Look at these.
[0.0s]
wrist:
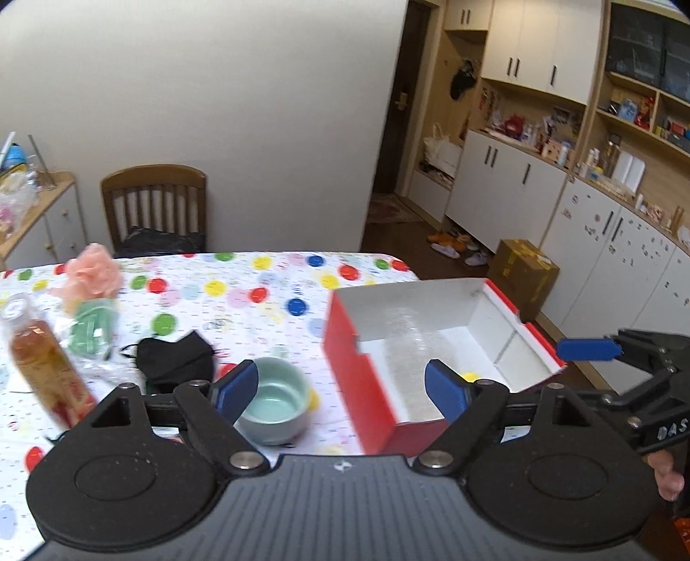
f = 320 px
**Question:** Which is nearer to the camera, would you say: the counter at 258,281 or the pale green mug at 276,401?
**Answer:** The pale green mug

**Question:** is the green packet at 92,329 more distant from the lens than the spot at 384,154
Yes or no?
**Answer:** No

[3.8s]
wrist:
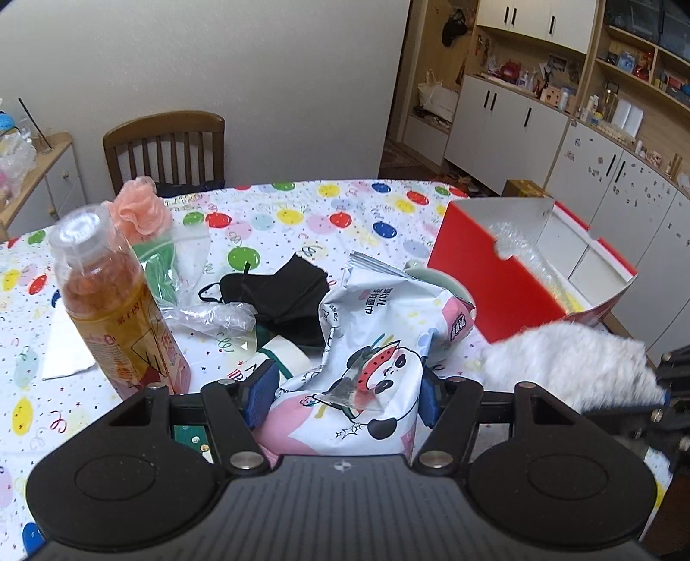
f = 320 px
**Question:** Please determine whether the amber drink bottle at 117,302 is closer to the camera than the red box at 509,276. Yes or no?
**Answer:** Yes

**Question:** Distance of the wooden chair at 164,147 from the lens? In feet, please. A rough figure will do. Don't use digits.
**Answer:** Three feet

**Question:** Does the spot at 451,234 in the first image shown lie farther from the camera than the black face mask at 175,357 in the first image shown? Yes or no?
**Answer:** Yes

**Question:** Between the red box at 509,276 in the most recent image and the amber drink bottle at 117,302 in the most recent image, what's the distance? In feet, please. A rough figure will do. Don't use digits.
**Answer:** One foot

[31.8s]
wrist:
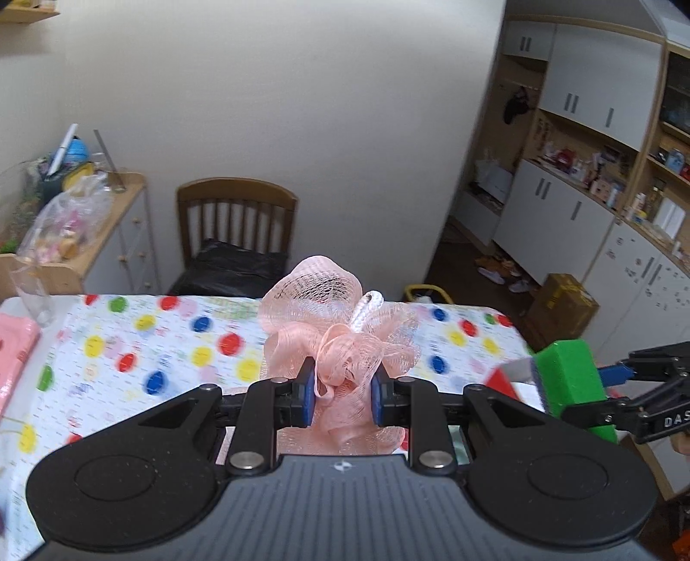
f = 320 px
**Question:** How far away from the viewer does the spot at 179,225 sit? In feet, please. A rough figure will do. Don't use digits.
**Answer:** Four feet

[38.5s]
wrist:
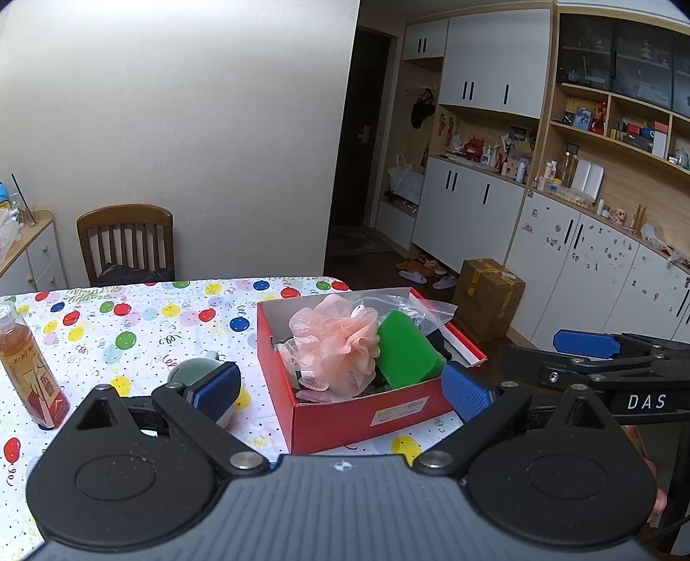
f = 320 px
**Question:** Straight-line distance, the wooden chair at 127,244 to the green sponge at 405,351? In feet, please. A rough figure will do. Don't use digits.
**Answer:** Four feet

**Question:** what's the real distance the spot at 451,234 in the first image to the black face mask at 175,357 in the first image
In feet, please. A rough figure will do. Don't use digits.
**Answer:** Nine feet

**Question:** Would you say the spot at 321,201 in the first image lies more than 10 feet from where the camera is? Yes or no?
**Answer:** No

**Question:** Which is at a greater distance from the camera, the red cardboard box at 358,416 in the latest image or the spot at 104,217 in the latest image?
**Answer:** The spot at 104,217 in the latest image

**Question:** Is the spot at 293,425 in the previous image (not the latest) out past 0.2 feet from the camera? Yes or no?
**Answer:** Yes

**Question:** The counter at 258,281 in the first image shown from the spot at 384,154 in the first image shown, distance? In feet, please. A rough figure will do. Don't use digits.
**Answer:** Nine feet

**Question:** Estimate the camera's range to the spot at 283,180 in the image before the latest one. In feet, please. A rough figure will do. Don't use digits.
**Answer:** Four feet

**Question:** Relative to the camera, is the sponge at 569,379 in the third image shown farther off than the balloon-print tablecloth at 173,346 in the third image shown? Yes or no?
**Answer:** No

